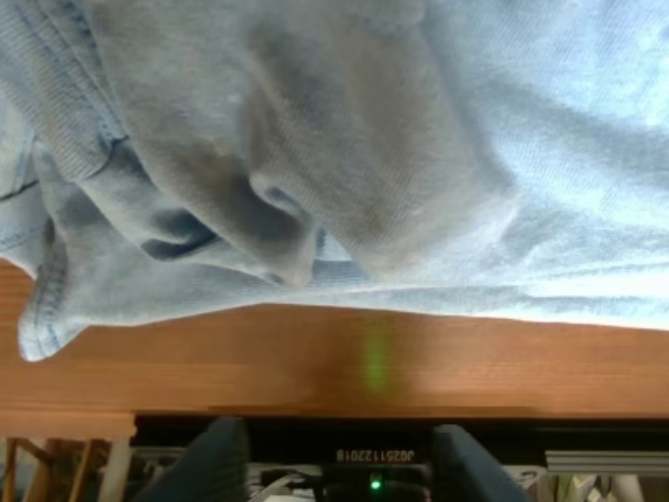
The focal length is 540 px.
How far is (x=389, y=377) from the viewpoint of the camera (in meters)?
0.276

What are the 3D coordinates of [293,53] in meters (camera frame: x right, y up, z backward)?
(-0.008, 0.040, -0.109)

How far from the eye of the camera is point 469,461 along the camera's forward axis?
7.6 cm

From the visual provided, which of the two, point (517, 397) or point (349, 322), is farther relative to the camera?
point (517, 397)

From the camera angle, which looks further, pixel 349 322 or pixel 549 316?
pixel 349 322

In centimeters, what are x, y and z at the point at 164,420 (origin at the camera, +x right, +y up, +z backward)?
(-10.9, -10.8, -34.3)

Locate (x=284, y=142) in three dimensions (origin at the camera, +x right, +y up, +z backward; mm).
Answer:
(-10, 23, -114)

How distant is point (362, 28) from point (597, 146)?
0.063 meters

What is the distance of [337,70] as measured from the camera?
111mm

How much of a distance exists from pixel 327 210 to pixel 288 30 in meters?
0.038

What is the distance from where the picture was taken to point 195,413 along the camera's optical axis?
336 mm

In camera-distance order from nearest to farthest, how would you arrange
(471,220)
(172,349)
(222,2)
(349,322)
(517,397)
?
(222,2)
(471,220)
(349,322)
(172,349)
(517,397)

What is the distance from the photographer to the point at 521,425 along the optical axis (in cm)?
32.7

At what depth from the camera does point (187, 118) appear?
11.8cm

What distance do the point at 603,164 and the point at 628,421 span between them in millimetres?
253

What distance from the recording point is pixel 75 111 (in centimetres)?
11.8

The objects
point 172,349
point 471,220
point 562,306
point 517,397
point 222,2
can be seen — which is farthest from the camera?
point 517,397

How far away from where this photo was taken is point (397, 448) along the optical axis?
1.024ft

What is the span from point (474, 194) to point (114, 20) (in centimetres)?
8.4

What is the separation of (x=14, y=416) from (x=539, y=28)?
1.299ft

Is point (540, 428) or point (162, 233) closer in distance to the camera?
point (162, 233)

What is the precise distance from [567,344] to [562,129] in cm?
14.1

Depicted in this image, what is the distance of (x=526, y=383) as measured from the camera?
276mm
